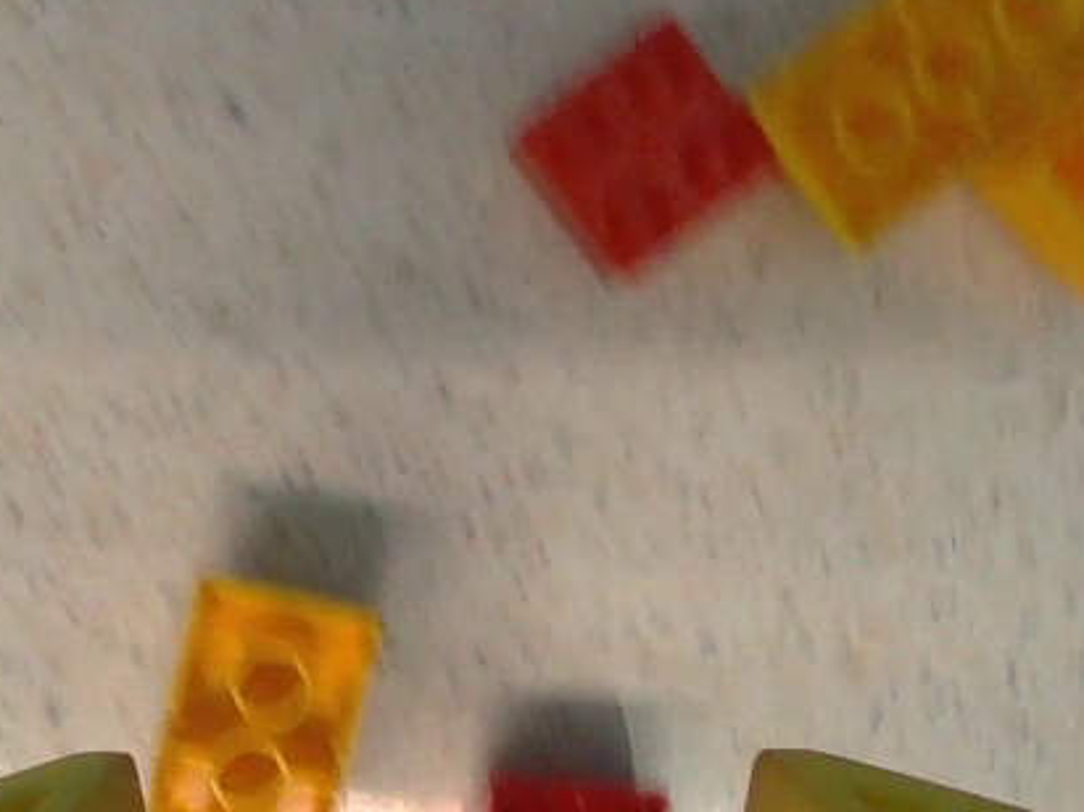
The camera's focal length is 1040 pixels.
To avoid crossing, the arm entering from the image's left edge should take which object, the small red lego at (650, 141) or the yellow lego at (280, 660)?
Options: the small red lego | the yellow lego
the yellow lego
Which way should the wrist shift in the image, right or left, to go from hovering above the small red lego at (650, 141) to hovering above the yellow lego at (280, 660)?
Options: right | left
left
